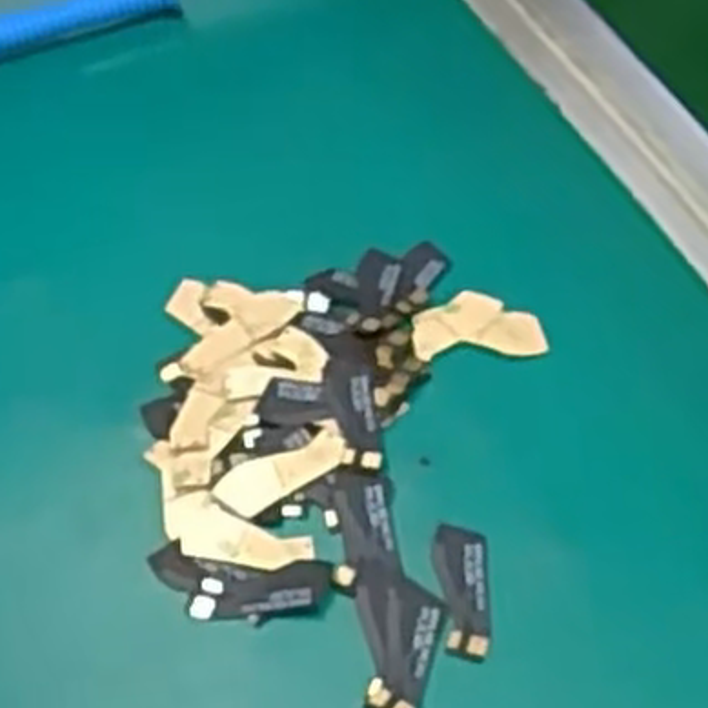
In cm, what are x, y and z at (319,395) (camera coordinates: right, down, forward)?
(-0.9, 1.2, 36.8)

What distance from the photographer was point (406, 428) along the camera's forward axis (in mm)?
365

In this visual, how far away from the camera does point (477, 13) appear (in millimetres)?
472

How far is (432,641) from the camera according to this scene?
32.6 centimetres

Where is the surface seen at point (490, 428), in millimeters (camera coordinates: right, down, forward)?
(38, 21, 365)

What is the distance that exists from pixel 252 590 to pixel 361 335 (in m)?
0.08

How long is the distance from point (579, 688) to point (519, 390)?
0.300ft

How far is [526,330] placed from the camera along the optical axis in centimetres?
38.2

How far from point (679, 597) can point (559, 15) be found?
23.3 centimetres

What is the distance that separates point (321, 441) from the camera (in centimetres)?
36.0

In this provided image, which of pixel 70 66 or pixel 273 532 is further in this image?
pixel 70 66

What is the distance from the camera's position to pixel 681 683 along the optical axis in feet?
1.02

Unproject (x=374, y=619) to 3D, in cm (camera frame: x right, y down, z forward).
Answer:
(0.5, 6.7, 33.1)

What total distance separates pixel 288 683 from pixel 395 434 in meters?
0.08

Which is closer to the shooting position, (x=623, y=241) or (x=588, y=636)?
(x=588, y=636)

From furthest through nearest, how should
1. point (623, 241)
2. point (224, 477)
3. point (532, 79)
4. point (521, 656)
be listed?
point (532, 79) → point (623, 241) → point (224, 477) → point (521, 656)

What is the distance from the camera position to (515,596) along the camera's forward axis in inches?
13.08

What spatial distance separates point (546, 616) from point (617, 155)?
6.56 inches

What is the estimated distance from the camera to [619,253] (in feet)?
1.31

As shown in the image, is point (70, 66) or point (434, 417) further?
point (70, 66)

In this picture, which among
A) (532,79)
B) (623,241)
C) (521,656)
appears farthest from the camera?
(532,79)

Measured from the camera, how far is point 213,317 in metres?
0.39

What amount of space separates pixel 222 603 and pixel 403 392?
7.8 cm
